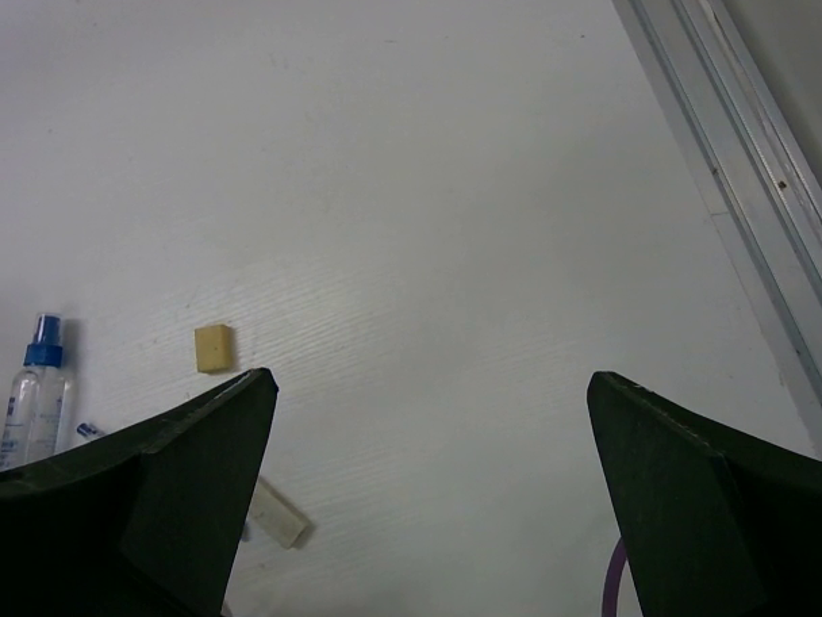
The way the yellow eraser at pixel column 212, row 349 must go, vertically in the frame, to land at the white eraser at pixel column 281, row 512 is down.
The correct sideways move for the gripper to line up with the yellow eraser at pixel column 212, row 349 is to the left.
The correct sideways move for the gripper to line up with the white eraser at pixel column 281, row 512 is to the left.
